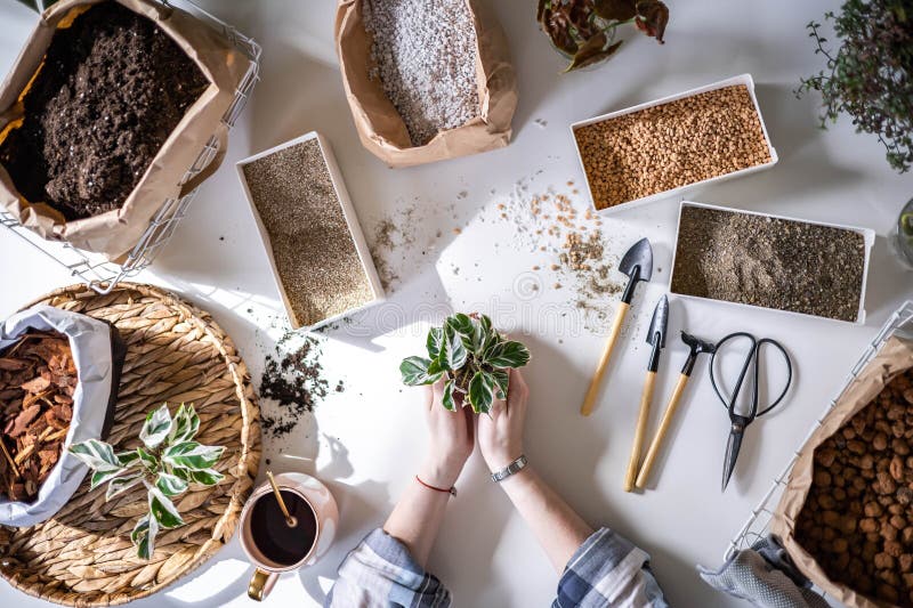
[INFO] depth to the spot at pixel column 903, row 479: 79.6 cm
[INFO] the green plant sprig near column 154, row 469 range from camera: 77.0 cm
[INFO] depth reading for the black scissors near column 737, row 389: 85.9 cm
